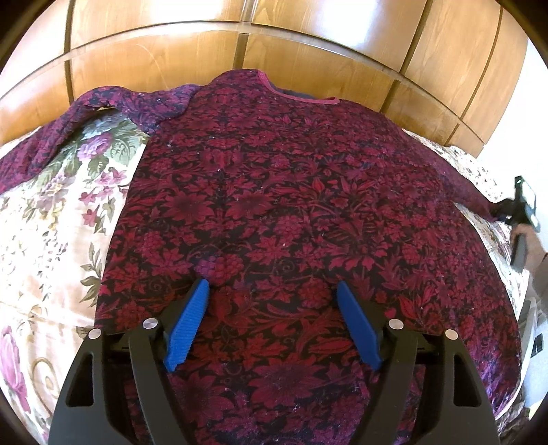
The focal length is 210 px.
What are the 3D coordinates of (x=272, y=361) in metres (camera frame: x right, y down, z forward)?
(0.000, 0.057, 0.077)

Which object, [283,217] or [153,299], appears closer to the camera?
[153,299]

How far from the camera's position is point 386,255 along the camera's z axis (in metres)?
0.12

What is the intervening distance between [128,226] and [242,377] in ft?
0.33

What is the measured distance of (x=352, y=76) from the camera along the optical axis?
1.140 feet

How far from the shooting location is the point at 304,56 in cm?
30.5

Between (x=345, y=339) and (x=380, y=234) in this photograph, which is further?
(x=380, y=234)

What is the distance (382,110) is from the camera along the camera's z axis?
1.390 feet

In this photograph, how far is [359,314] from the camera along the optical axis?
0.08 metres

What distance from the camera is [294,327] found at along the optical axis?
0.289 feet

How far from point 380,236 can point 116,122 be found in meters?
0.31

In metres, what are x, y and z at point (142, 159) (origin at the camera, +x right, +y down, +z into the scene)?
(-0.103, -0.055, 0.139)

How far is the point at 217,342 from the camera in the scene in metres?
0.08

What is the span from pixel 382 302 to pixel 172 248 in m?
0.12

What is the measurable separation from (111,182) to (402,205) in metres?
0.26

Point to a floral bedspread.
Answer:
(45, 240)

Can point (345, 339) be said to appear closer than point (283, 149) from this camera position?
Yes

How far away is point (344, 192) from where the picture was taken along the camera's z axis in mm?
154

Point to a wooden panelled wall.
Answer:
(274,41)
